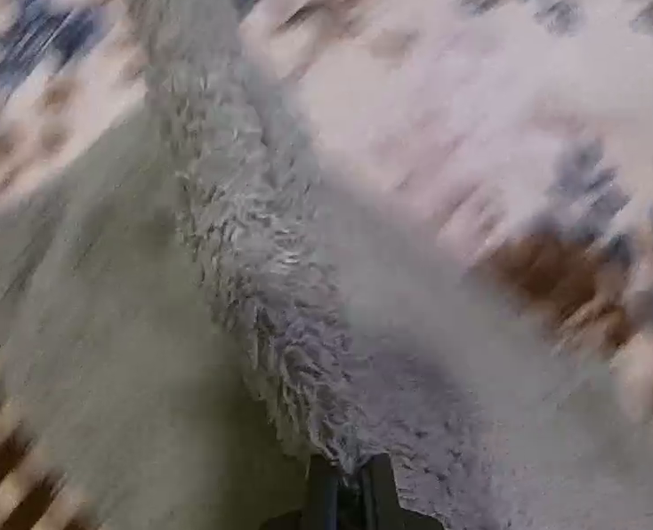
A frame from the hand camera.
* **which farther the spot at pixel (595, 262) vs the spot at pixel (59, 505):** spot at pixel (595, 262)
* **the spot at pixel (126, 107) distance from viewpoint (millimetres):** 332
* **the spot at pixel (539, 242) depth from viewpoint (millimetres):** 357
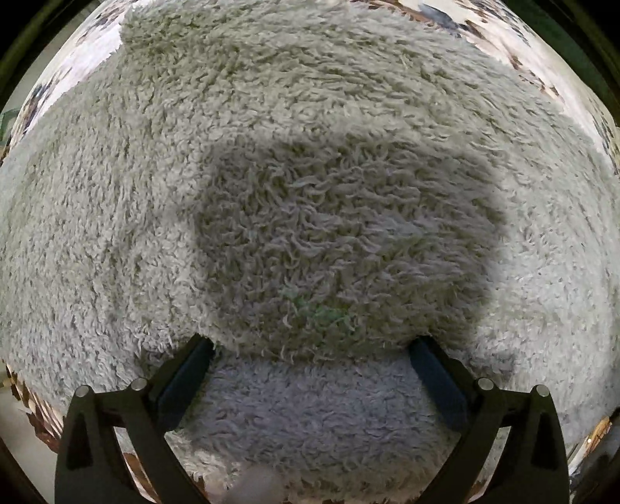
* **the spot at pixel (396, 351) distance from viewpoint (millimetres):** 101
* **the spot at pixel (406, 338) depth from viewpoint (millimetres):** 101
